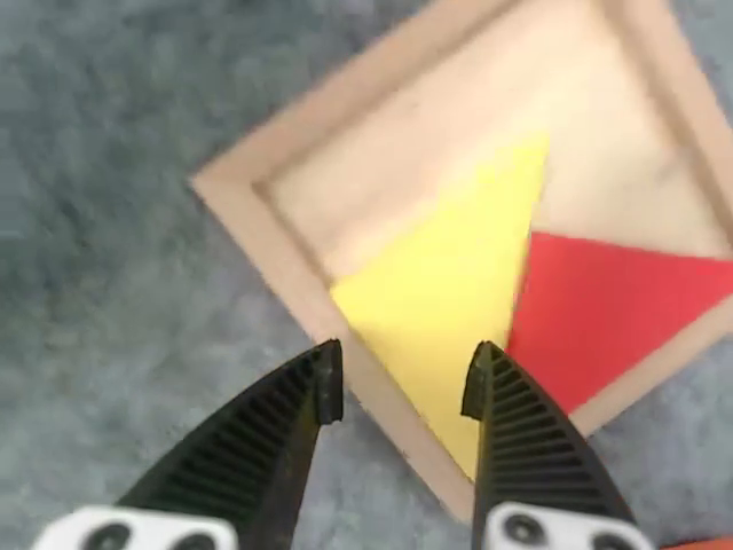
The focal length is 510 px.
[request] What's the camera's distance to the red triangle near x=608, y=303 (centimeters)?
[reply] About 15.0 centimeters.
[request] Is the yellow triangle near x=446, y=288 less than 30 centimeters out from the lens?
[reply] Yes.
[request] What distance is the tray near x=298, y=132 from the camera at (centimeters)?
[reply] Approximately 13.1 centimeters.
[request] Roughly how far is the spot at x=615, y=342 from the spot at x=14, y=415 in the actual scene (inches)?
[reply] Around 6.5 inches, point to point.
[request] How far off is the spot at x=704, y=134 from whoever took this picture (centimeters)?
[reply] It's 15.1 centimeters away.
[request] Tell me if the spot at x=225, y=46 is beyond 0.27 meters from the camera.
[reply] No.
